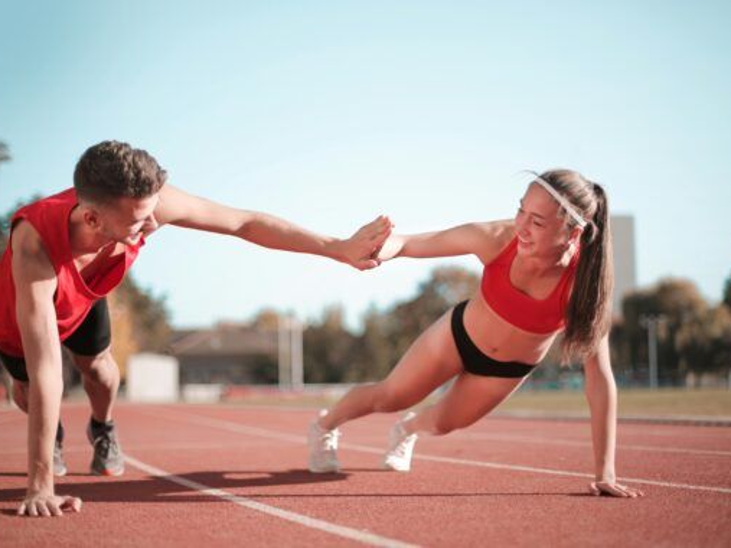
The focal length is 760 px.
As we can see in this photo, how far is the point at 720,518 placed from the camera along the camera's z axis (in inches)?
137

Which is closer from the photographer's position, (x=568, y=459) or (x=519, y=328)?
(x=519, y=328)

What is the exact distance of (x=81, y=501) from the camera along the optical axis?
4.32 meters

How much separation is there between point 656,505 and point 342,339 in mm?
66776

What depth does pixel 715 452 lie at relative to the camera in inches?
276

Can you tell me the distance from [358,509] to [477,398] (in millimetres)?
1319

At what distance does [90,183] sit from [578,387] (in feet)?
187

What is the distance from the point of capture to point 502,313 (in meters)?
4.49

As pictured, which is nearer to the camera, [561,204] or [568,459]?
[561,204]

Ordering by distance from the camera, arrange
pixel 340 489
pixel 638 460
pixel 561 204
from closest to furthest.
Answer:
pixel 561 204 < pixel 340 489 < pixel 638 460

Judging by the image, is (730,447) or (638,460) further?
(730,447)

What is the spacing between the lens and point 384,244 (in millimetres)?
4745

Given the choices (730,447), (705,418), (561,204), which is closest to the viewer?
(561,204)

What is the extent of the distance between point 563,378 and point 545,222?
61.0 meters

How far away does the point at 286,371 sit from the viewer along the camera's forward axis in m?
68.4

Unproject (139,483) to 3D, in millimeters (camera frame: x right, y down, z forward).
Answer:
(-1581, 1466, 5353)

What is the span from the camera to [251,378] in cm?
7631

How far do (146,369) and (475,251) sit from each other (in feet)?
152

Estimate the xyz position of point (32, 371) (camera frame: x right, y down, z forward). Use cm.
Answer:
(-164, 48, 379)

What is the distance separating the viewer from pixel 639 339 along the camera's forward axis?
5579cm

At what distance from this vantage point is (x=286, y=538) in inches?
128

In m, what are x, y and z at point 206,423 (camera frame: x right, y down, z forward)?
(-3.23, 3.04, 15.58)

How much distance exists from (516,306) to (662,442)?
5.02 m
